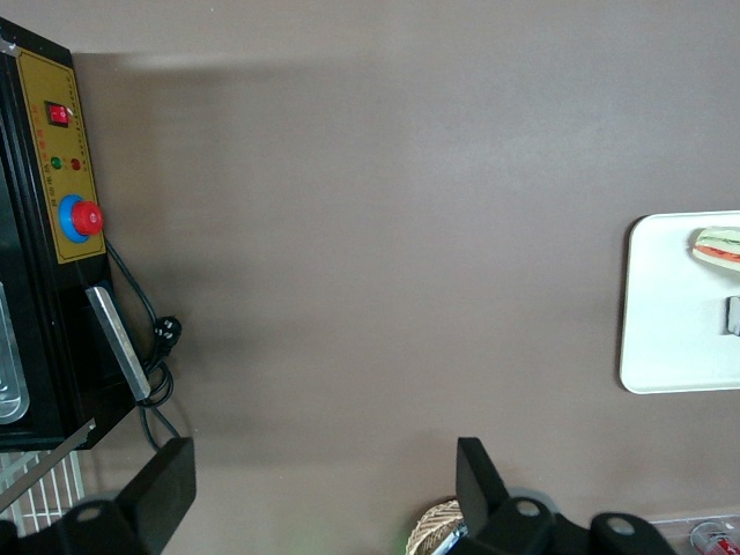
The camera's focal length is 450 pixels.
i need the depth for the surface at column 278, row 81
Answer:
approx. 0.547 m
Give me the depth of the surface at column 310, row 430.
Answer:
approx. 0.646 m
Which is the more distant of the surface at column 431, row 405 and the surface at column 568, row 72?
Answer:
the surface at column 431, row 405
